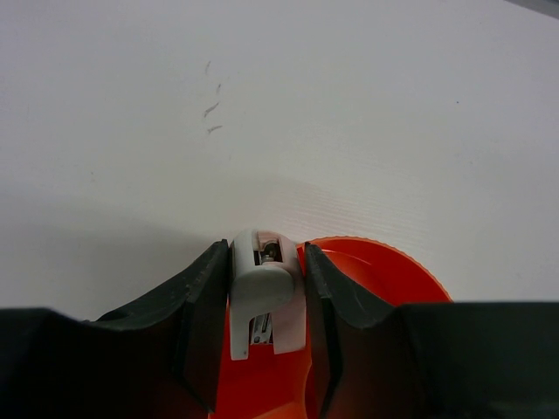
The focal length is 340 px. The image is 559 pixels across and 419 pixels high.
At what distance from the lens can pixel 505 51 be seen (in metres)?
0.356

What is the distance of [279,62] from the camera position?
31.0cm

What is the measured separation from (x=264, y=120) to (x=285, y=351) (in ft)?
0.656

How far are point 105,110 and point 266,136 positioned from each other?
0.133 meters

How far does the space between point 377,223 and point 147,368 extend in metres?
0.263

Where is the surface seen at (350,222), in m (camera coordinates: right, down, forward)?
(0.058, 0.010, 0.293)

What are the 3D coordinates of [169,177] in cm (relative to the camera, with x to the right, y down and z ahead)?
(-9.1, -2.6, 27.4)

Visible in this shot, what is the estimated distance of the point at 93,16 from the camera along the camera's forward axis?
0.949ft

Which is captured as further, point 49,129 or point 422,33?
point 422,33

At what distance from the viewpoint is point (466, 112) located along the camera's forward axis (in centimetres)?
33.4

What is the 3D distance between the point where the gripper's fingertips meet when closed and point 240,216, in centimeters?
13.3

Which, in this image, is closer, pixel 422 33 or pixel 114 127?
pixel 114 127

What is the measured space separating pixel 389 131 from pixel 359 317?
275 millimetres

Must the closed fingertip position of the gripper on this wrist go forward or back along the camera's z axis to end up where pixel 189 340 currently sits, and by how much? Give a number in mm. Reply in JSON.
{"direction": "back", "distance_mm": 68}

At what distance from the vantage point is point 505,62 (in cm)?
35.3

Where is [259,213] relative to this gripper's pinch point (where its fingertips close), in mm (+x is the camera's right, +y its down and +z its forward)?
(-12, -16, 132)

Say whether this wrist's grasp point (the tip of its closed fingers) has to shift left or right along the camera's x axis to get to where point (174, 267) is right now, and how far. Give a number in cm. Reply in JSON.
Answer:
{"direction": "left", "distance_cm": 7.7}

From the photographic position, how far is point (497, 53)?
354 mm

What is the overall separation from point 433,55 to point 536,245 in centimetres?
21.0

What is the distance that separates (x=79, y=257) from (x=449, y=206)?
31.2 centimetres

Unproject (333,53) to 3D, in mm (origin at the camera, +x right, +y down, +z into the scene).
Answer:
(47, -147, 321)

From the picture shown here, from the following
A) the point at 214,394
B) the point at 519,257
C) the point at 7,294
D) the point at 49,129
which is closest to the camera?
the point at 214,394

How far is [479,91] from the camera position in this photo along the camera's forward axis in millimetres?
341

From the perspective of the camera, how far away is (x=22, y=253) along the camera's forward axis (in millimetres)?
246

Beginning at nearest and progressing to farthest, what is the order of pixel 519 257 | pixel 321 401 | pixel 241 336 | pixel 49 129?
pixel 321 401, pixel 241 336, pixel 49 129, pixel 519 257

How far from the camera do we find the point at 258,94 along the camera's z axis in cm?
30.1

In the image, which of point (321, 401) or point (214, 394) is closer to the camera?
point (321, 401)
